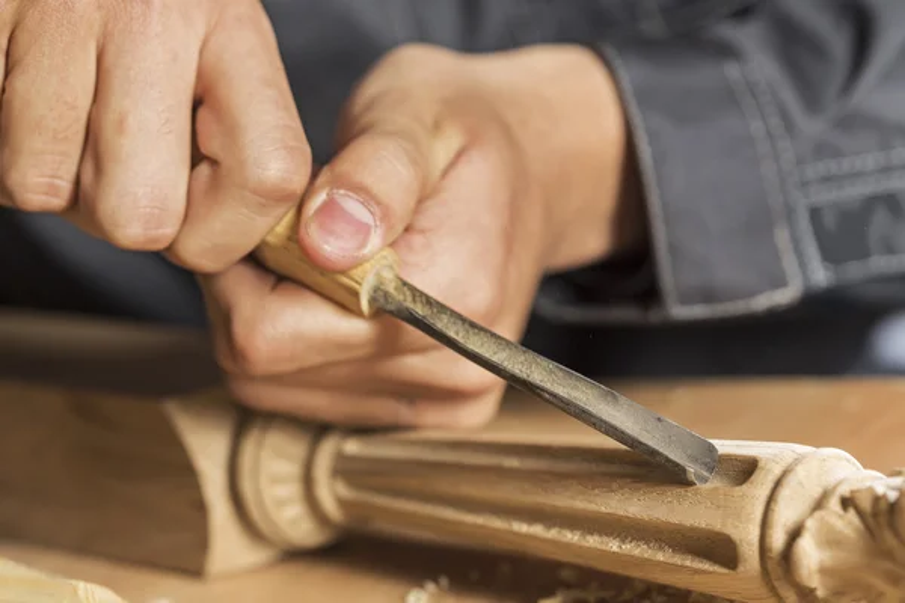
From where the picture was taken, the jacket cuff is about 55.4cm away.
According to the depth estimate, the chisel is 41.3cm from the camera.
